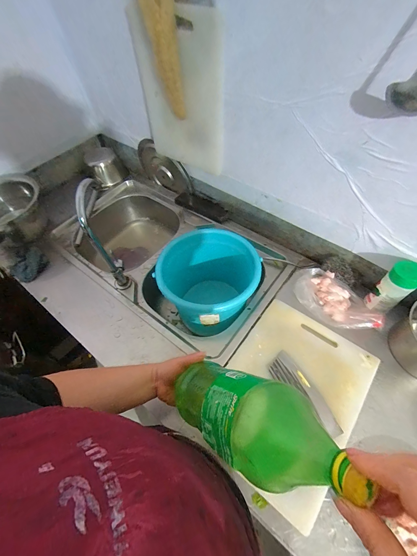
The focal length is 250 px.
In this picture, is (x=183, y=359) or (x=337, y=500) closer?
(x=337, y=500)

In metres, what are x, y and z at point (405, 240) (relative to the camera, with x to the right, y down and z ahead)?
(0.438, -0.083, 0.555)

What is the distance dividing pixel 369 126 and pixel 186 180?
0.64 m

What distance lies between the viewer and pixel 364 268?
0.68 meters

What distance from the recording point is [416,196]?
0.48 meters

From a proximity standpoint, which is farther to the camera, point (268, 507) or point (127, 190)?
point (127, 190)

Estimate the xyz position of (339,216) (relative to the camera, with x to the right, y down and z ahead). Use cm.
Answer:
(32.8, -15.5, 62.7)

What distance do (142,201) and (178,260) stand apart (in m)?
0.42

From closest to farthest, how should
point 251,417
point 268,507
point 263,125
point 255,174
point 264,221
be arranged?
point 251,417 → point 268,507 → point 263,125 → point 255,174 → point 264,221

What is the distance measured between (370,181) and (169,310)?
26.99 inches

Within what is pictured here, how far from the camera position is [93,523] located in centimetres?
14.1

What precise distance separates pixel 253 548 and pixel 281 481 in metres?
0.14

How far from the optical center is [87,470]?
0.535 feet

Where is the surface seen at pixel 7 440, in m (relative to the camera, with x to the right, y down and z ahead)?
(-0.129, 0.104, 0.161)

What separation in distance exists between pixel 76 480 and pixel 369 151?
0.62 metres

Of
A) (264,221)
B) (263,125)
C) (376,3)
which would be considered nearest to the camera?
(376,3)

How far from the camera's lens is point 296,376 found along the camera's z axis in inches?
22.15

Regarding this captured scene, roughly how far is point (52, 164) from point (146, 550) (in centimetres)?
115.2

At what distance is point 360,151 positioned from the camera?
485 mm

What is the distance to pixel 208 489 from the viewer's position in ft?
0.85

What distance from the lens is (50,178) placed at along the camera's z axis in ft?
3.29

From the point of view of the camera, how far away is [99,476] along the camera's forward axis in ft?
0.54

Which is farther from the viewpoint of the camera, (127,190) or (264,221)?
(127,190)
